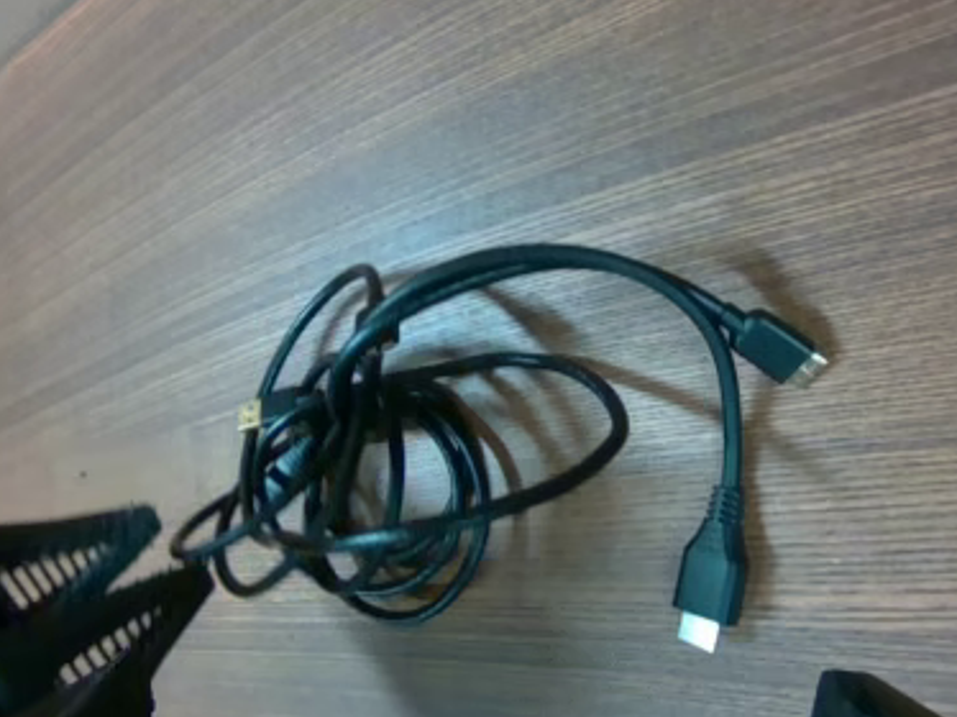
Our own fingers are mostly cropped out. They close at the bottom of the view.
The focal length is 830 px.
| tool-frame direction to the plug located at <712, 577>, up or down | down |
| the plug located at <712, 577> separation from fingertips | 18cm |
